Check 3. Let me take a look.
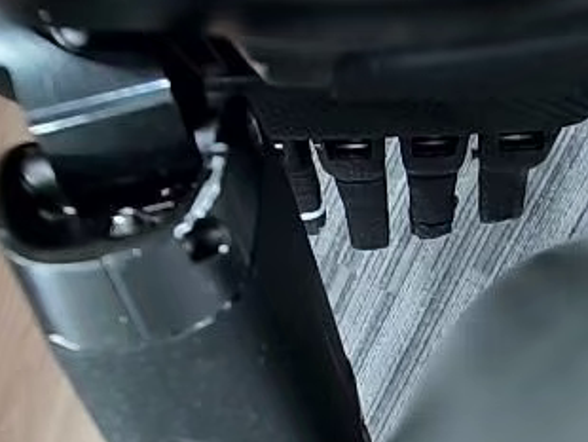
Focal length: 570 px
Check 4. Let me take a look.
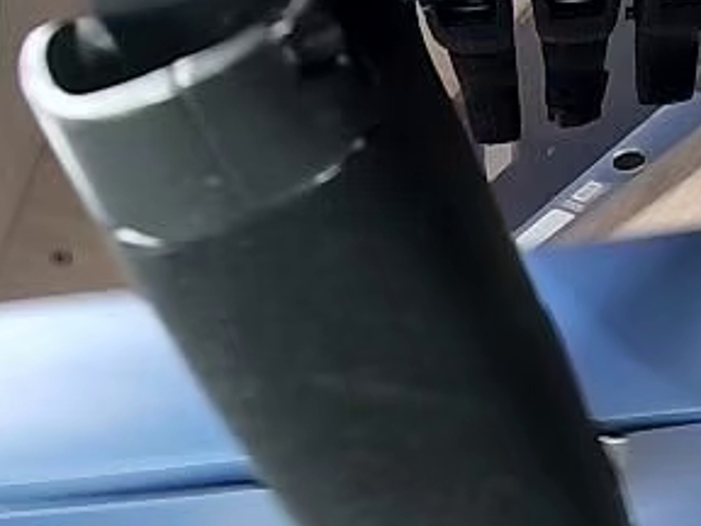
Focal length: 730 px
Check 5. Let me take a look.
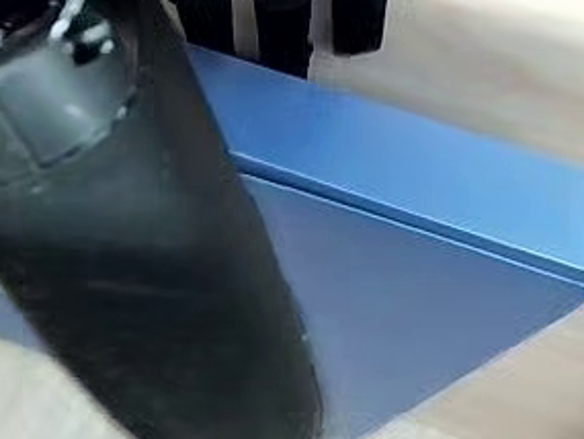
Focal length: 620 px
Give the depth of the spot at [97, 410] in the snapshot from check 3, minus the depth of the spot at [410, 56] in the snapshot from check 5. -8.9 cm
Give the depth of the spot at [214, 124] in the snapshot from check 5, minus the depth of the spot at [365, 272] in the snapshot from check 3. -52.4 cm
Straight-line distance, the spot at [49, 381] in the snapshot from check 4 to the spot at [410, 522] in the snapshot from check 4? 8.9 cm
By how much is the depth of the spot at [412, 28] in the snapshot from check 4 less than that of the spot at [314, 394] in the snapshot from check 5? 3.4 cm
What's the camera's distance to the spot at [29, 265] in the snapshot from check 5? 6.0 cm
